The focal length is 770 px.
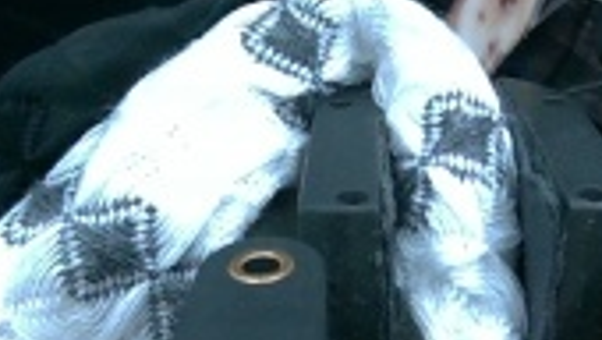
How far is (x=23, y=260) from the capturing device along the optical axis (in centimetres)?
9.0

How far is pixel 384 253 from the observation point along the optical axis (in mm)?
79

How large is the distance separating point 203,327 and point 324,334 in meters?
0.01

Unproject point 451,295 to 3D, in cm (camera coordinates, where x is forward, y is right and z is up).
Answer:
(8.7, 1.7, -1.4)

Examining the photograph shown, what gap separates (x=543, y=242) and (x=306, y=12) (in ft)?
0.13

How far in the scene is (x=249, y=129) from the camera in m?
0.09

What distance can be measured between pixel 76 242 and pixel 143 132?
0.01m

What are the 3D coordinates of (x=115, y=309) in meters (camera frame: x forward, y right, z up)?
(0.089, -0.020, -0.016)

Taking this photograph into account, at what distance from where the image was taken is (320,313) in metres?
0.07

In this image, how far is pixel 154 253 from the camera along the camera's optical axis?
88mm

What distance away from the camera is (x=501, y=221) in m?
0.09

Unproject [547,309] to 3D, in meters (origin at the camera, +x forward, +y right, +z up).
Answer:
(0.083, 0.027, -0.015)

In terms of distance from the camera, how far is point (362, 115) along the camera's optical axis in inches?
3.69

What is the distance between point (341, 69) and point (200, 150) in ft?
0.07

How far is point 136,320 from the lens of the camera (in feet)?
0.29

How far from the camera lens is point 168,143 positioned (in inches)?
3.58

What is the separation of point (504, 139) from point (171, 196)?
0.136 feet
